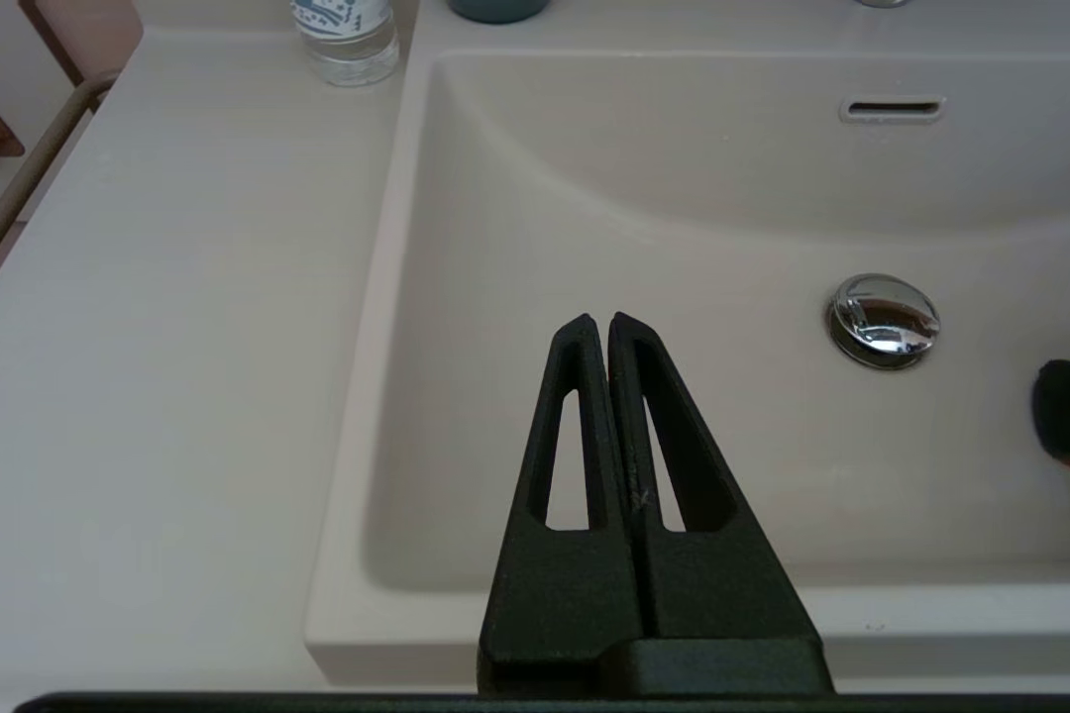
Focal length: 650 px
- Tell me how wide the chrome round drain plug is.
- approximately 6.9 cm
